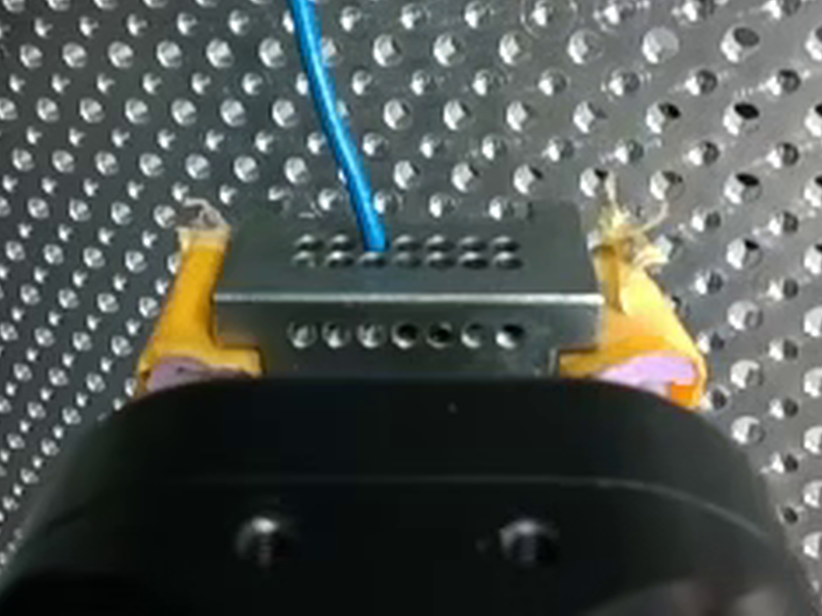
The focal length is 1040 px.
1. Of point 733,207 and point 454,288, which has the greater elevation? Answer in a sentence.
The one that's higher is point 454,288.
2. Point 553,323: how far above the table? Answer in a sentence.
Relative to the table, the height of point 553,323 is 17.4 centimeters.
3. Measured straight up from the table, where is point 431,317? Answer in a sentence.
Relative to the table, the height of point 431,317 is 17.8 centimeters.
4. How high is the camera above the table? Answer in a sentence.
The lens's height over the table is 26.5 centimeters.
